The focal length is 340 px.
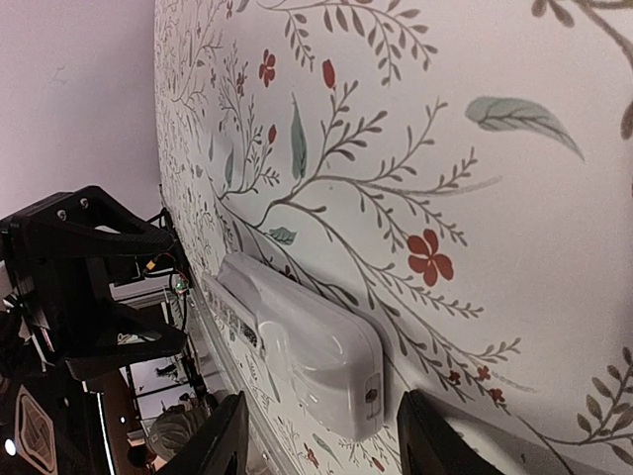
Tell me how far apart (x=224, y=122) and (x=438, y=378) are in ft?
0.60

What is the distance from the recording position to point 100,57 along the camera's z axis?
19.90 inches

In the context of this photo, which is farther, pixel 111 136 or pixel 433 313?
pixel 111 136

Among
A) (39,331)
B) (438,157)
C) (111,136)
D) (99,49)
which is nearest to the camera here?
(438,157)

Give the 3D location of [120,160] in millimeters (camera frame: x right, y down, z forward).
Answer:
(-427, -161, 630)

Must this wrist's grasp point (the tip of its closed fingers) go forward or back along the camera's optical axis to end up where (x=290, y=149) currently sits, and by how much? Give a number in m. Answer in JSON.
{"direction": "forward", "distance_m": 0.034}

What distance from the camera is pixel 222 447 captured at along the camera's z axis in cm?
6.9

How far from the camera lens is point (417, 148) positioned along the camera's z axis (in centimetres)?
7.4

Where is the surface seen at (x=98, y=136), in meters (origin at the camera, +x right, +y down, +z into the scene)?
(-0.458, -0.207, 0.580)

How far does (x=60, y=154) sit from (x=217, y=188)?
0.58m

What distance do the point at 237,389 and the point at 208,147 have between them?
280 millimetres

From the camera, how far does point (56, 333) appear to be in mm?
156

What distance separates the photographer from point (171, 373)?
3655 mm

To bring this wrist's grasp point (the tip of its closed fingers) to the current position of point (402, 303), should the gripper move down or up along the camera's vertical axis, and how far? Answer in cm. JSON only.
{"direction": "up", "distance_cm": 3.4}

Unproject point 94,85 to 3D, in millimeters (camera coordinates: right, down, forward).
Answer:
(-448, -300, 527)

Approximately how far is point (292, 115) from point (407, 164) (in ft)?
0.20

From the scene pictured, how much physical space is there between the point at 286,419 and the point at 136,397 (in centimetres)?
434.8

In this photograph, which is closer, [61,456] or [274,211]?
[274,211]

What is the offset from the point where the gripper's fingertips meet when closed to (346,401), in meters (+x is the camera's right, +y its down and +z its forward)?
(0.007, -0.002, 0.002)

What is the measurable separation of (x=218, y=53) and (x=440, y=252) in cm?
18.6

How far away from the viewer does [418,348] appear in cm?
8.7

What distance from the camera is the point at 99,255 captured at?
0.470ft

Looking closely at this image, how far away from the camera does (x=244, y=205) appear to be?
190 millimetres

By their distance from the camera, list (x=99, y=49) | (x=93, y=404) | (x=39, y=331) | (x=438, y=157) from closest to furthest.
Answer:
(x=438, y=157) < (x=39, y=331) < (x=99, y=49) < (x=93, y=404)

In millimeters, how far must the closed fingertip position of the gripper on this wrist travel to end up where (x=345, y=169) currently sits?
73

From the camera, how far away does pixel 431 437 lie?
0.07 meters

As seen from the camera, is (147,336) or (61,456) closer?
(147,336)
